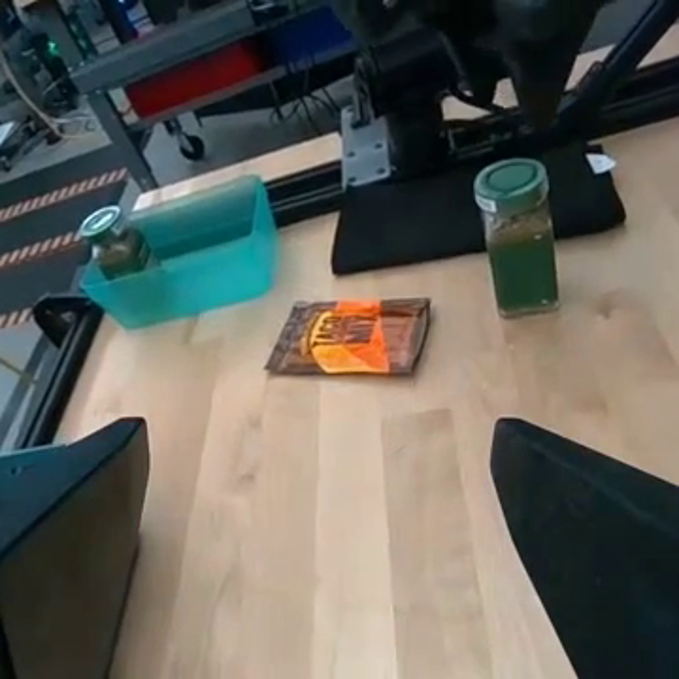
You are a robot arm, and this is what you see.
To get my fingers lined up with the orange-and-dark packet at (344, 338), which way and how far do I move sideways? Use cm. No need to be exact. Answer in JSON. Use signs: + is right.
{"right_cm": 5}
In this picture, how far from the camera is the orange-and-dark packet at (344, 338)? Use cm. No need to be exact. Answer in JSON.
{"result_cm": 49}
